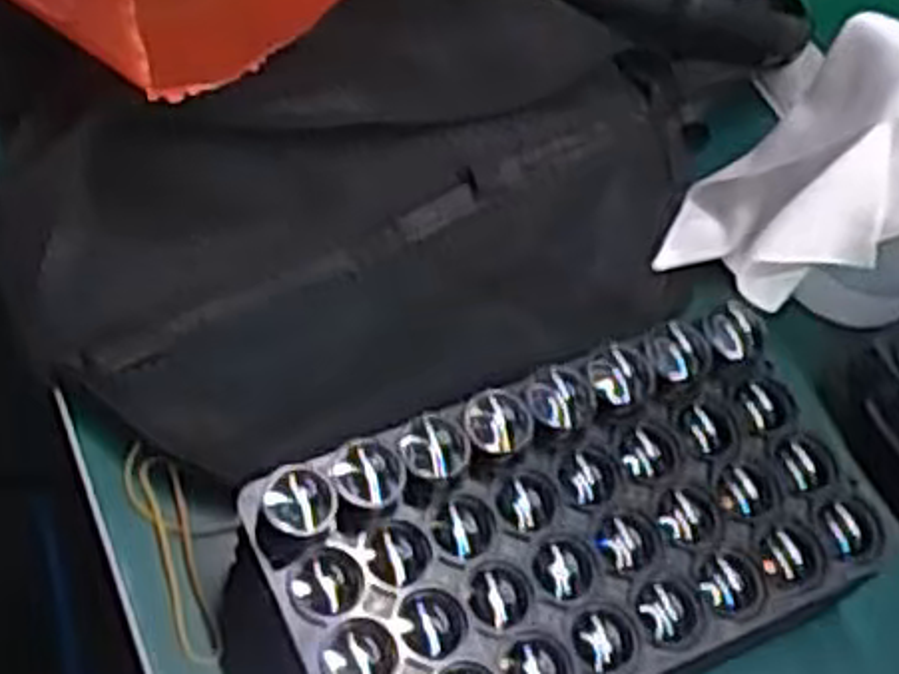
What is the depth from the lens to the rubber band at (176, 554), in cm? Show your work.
Edge pixels: (139, 445), (213, 665)
True size across the line of sight: about 8.1 cm
Size in the image = sqrt((213 - 139)^2 + (665 - 445)^2) = 232 px
Focal length: about 1290 px
Distance from the camera = focal length * true size / size in the image = 1290 * 8.1 / 232 = 45.0 cm
